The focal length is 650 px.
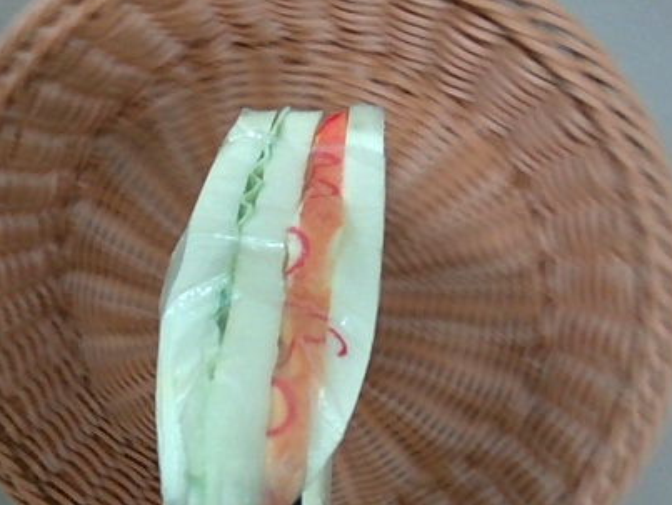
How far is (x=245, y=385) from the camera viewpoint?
13.2 cm

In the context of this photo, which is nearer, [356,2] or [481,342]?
[356,2]

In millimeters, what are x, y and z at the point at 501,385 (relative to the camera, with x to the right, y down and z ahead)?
(72, 59, 286)

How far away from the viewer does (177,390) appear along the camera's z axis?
13.2 centimetres

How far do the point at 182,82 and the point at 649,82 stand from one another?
18.8 cm

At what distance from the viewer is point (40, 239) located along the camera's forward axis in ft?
0.92

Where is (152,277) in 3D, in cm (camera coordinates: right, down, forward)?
(-8.4, 1.1, 28.9)

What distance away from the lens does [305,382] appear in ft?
0.45

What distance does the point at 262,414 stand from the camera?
0.13 metres

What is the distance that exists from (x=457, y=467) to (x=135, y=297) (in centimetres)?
16.7

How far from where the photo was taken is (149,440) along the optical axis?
0.991 feet

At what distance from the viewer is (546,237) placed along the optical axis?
27.0 centimetres

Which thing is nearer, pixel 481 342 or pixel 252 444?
pixel 252 444

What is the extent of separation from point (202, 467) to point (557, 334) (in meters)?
0.19

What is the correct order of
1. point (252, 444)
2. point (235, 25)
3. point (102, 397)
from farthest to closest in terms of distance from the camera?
point (102, 397), point (235, 25), point (252, 444)

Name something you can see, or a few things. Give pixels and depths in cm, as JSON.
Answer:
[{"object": "sandwich", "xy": [265, 364], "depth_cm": 13.5}, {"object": "basket", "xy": [509, 264], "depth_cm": 27.6}]

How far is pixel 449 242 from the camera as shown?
0.906 ft

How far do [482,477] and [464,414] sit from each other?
0.03m
